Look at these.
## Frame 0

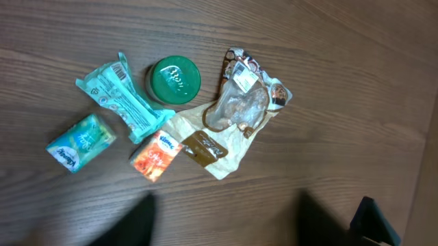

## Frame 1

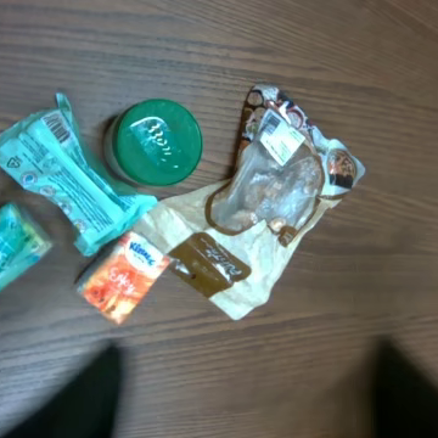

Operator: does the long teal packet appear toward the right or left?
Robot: left
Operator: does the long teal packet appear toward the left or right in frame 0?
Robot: left
